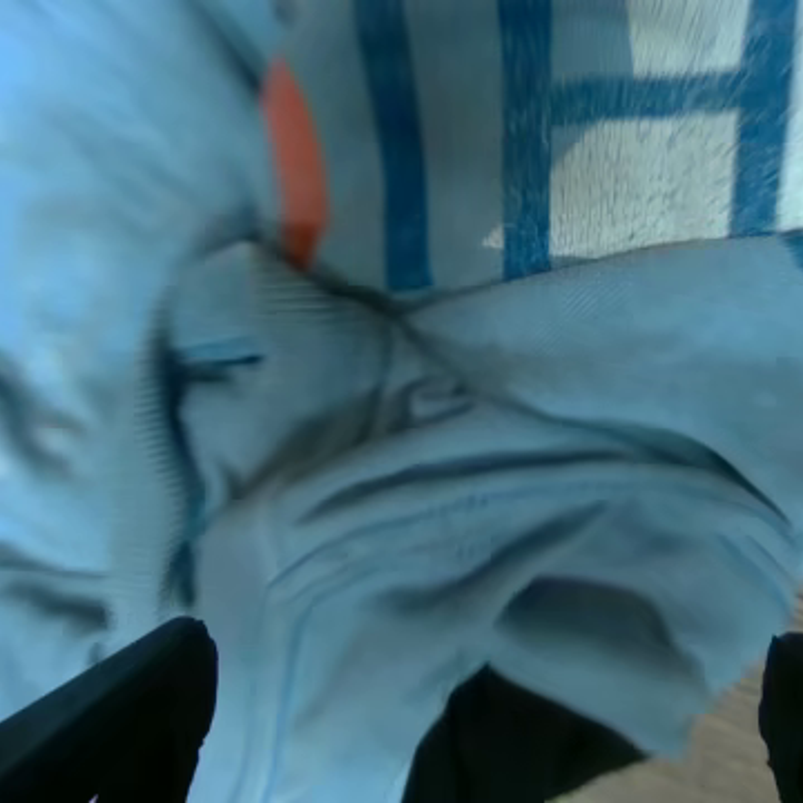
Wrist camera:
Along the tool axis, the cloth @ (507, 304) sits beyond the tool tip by 1.8 in.
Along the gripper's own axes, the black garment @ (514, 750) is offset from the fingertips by 0.2 in to the right, 2.9 in down and 1.7 in forward.
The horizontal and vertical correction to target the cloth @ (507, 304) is 0.1 in to the right and 1.3 in up.
